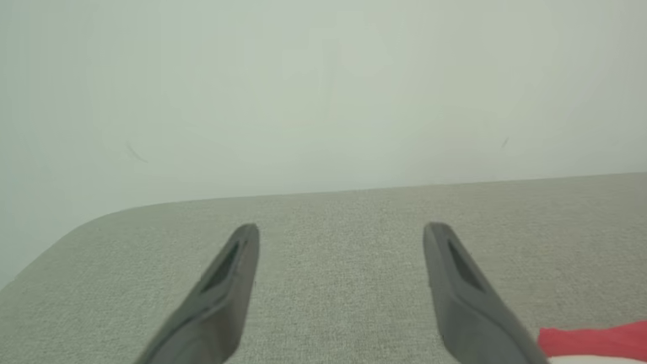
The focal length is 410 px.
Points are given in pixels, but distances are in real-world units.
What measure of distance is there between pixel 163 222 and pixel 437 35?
0.46 metres

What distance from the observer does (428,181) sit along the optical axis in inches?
27.49

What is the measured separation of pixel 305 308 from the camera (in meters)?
0.29

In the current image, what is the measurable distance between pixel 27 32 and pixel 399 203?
59.0cm

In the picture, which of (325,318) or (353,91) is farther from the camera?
(353,91)

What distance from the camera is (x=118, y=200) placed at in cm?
70.5

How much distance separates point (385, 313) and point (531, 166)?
1.724 ft

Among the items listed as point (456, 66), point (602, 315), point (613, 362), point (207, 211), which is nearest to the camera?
point (613, 362)

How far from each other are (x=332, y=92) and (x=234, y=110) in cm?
15.6

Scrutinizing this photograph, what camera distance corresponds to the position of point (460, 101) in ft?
2.14

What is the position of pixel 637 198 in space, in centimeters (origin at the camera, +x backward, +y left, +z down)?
(-42.3, -34.0, 1.7)

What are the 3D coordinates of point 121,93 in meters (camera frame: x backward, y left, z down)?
(-0.645, 0.306, -0.133)

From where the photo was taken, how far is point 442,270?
92 millimetres

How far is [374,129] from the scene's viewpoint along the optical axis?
0.67 m

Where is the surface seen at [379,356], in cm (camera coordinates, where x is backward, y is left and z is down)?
(-24.9, -3.6, 11.1)

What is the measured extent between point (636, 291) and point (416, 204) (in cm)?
21.5

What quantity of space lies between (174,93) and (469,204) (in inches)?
18.33

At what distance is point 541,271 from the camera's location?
31.2 cm

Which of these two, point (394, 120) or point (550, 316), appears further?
point (394, 120)

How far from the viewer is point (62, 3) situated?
60.3 centimetres

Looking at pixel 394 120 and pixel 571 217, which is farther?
pixel 394 120

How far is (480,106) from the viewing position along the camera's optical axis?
2.146 feet

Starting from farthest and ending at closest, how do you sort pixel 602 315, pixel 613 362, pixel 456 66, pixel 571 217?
pixel 456 66 → pixel 571 217 → pixel 602 315 → pixel 613 362
